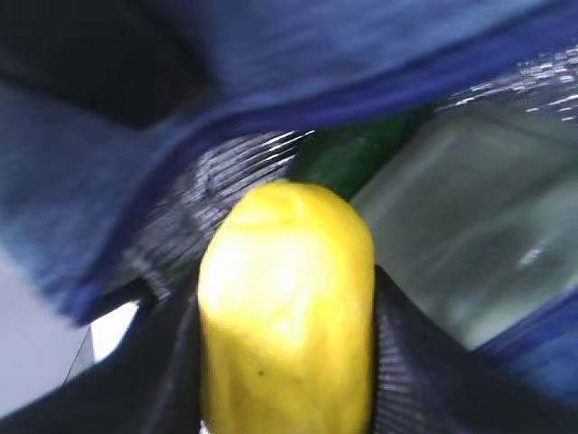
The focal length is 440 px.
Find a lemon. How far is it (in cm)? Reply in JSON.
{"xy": [287, 308], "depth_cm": 8.6}
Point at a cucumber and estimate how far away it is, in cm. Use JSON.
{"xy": [348, 154], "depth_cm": 20.7}
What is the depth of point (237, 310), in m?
0.088
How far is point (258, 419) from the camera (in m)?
0.084
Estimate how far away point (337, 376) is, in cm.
8.5
